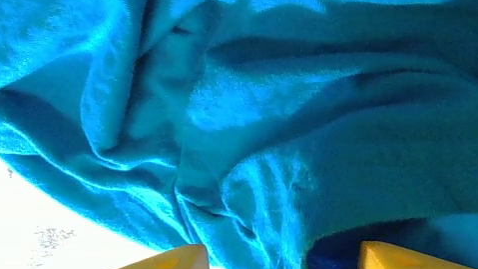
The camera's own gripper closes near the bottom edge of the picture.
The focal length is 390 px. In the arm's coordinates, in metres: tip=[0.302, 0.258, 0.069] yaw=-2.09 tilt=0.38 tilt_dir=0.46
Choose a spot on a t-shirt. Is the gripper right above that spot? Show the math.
T-shirt: pixel (286, 124)
Where the gripper would land: (284, 262)
Gap right in the image ≈ -0.009 m
Gap up in the image ≈ 0.025 m
Image right, in the arm's axes = (cos(yaw), sin(yaw)) = (cos(-2.09), sin(-2.09)) = (-0.496, -0.868)
Image up, in the arm's axes = (-sin(yaw), cos(yaw)) = (0.868, -0.496)
Move = gap right × image right + gap up × image up = -0.009 × (-0.496, -0.868) + 0.025 × (0.868, -0.496) = (0.026, -0.005) m
New position = tip + move = (0.302, 0.258) + (0.026, -0.005) = (0.328, 0.253) m
Length of the move = √(0.026² + (-0.005)²) = 0.026 m
Lined up (within 0.02 m)? 0.026 ≥ 0.02, so no
